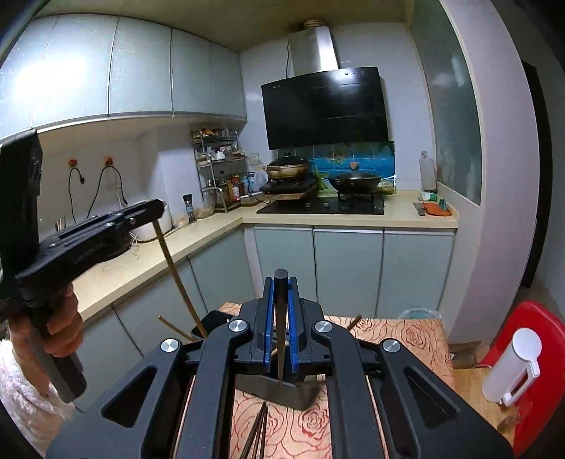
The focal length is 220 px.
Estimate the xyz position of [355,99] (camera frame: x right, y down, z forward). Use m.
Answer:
(0.473, -0.844, 1.141)

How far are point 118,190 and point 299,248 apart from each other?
1.224 meters

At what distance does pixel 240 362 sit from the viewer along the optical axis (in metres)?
0.063

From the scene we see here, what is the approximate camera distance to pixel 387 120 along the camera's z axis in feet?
3.953

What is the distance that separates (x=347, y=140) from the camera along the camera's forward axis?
1.276 m

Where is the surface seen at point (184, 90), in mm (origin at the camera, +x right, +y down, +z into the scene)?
(-579, -853, 1016)

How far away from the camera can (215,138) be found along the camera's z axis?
4.634ft

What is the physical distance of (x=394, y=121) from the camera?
46.58 inches

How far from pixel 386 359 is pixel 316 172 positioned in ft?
5.217

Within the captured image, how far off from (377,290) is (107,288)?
4.142 feet

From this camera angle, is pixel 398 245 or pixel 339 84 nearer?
pixel 398 245

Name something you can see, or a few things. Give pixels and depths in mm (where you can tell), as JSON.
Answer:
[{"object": "rose-patterned worktop", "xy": [406, 335], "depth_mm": 424}, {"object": "grey utensil holder", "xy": [283, 390], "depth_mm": 284}, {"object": "red chair", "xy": [552, 355]}, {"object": "dark chopstick", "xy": [281, 328]}]

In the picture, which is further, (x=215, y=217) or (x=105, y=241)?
(x=215, y=217)

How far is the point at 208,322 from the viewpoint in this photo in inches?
14.88

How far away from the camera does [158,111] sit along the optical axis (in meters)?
0.889

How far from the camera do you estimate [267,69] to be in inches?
54.26

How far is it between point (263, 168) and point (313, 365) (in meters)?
1.750
